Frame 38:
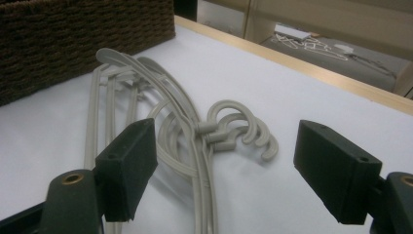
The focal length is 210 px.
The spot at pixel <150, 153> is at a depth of 9.7 cm.
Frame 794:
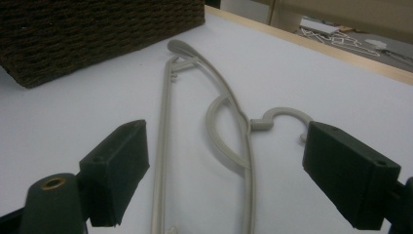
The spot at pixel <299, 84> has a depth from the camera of 32.7 cm.
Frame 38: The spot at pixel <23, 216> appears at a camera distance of 6.0 cm.
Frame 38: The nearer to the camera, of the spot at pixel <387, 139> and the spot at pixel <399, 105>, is the spot at pixel <387, 139>.
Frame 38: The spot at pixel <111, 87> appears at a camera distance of 32.7 cm.
